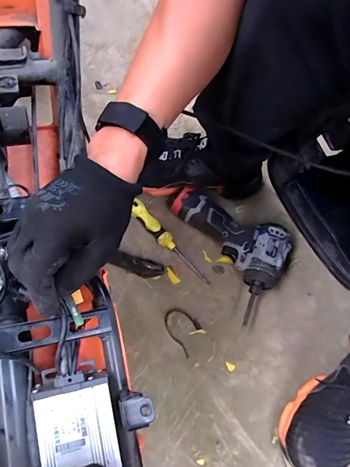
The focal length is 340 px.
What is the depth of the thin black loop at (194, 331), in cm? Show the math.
Edges: (173, 307), (188, 358)
True size ≈ 8.8 cm
Apparent size = √((188 - 173)² + (358 - 307)²) = 53 px
Distance from the camera = focal length × true size / apparent size = 340 × 8.8 / 53 = 56.5 cm
